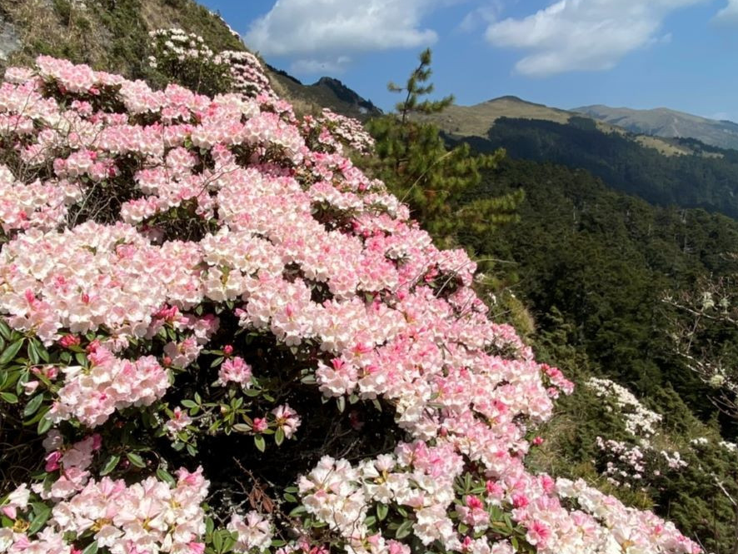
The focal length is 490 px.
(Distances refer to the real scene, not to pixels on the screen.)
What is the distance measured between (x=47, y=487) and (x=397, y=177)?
6.60 metres

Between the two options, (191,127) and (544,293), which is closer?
(191,127)

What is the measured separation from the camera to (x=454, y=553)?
1803 mm

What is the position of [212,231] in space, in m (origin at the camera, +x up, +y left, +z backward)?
(0.26, 0.91, -2.80)

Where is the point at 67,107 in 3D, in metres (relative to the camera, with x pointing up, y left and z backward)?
(1.33, 2.37, -3.77)

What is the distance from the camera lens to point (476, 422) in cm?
229

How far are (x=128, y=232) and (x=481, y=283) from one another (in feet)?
15.1

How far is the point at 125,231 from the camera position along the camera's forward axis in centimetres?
232

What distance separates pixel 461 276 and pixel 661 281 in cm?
4868

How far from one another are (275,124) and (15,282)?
2379mm

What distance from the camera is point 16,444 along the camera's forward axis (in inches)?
84.9

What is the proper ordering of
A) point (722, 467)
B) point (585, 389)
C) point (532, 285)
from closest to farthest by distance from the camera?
point (722, 467) → point (585, 389) → point (532, 285)

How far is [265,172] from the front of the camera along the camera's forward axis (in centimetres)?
366

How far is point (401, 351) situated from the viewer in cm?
223

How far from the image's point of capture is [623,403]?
14353 mm

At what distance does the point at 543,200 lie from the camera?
224 ft

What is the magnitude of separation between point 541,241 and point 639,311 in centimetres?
1099

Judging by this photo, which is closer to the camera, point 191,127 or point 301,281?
point 301,281

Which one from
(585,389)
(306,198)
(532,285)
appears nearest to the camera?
(306,198)

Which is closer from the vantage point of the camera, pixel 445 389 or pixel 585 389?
pixel 445 389

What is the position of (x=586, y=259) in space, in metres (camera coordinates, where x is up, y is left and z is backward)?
(1.44, -18.21, -42.75)

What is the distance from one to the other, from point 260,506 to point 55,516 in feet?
2.47

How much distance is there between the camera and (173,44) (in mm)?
9317
